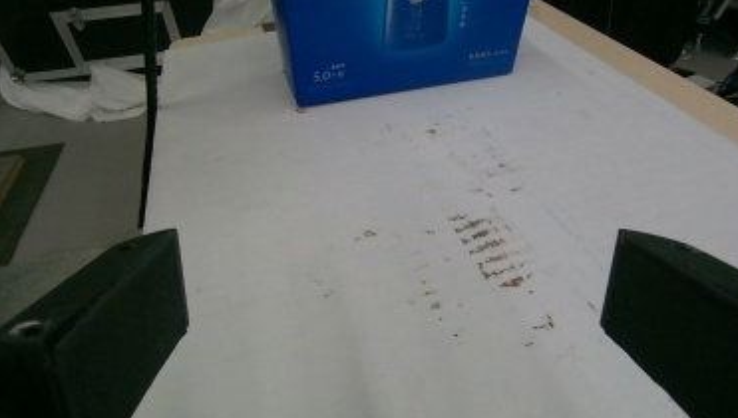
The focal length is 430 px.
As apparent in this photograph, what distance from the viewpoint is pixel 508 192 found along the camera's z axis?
34.8cm

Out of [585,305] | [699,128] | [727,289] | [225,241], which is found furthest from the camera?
[699,128]

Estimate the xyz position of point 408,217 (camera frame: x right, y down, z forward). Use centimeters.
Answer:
(3.0, 0.7, 32.8)

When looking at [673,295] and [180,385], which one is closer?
[673,295]

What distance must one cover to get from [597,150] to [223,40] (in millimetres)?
477

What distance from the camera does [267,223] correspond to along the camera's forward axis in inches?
12.81

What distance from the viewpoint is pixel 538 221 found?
0.32 m

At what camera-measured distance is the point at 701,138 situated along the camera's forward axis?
398mm

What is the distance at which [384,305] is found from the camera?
27.1 centimetres

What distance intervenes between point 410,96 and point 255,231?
23.5 cm

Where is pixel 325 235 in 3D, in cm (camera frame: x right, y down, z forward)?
(-3.2, 2.0, 31.5)

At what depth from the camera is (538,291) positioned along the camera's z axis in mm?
277

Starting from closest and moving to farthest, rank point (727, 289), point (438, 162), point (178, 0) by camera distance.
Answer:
point (727, 289) < point (438, 162) < point (178, 0)

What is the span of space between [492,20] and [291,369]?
382mm

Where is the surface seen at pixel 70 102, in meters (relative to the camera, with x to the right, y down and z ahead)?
(-1.214, -0.433, 1.712)

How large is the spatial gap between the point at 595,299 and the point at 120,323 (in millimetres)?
276

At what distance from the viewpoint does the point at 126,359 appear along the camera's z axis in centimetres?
6.7

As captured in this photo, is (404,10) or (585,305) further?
(404,10)

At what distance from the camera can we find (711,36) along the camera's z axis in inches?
83.93

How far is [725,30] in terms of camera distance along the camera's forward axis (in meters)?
2.13

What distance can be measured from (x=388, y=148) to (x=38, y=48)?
6.449 feet

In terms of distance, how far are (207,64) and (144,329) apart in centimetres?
52.2

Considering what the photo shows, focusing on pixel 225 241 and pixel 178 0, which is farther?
pixel 178 0
